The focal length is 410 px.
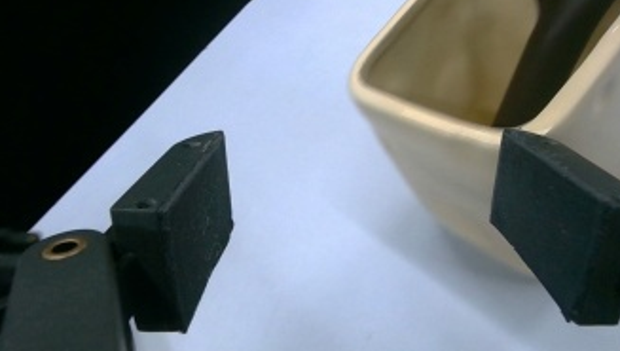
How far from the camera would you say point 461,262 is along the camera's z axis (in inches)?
8.26

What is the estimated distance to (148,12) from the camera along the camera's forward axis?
3.330 ft

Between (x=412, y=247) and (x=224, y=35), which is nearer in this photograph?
(x=412, y=247)

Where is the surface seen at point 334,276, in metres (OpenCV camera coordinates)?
(0.015, 0.059, 0.245)

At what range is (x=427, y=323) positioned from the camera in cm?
20.2

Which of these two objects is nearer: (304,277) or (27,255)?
(27,255)

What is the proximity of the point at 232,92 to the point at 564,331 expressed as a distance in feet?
1.15

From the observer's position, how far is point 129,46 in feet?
3.37

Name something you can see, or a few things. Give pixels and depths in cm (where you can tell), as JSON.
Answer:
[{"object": "holder", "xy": [463, 129]}, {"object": "utensil", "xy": [558, 25], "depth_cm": 14.3}]

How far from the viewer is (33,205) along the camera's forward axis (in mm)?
1066

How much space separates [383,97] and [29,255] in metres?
0.11

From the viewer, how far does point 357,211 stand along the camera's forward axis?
10.33 inches

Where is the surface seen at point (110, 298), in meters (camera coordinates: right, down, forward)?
(-0.028, 0.018, 0.061)

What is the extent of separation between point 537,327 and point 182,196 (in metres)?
0.17

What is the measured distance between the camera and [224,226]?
0.10 m

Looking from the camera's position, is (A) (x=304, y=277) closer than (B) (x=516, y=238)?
No

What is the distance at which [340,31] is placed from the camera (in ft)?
1.27
